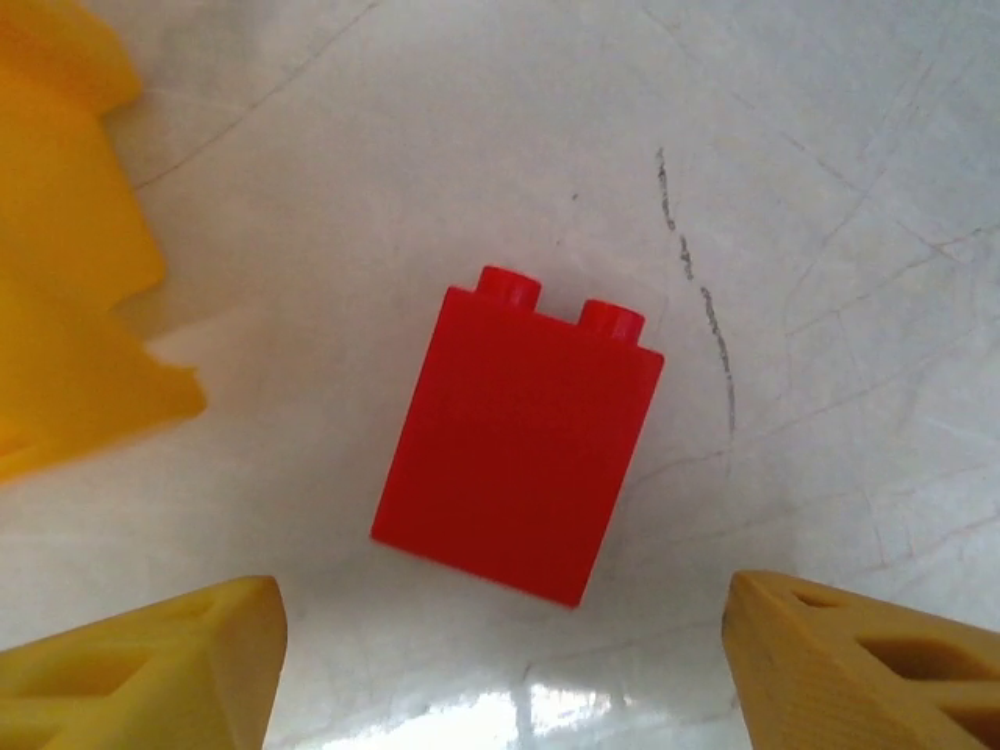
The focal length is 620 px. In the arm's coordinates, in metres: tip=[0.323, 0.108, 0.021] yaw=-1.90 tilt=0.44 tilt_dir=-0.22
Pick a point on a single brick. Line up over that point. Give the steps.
Single brick: at (519, 446)
Where the gripper would land: (505, 584)
Offset right in the picture ≈ 0.003 m
Offset up in the picture ≈ 0.025 m
Picture right, in the arm's axes = (cos(yaw), sin(yaw)) = (cos(-1.90), sin(-1.90)) = (-0.323, -0.946)
Picture up, in the arm's axes = (-sin(yaw), cos(yaw)) = (0.946, -0.323)
Move = offset right × picture right + offset up × picture up = 0.003 × (-0.323, -0.946) + 0.025 × (0.946, -0.323) = (0.023, -0.011) m
Target = tip + move = (0.323, 0.108) + (0.023, -0.011) = (0.346, 0.097) m
Length of the move = √(0.023² + (-0.011)²) = 0.025 m
Lined up already (within 0.02 m)? 0.025 ≥ 0.02, so no
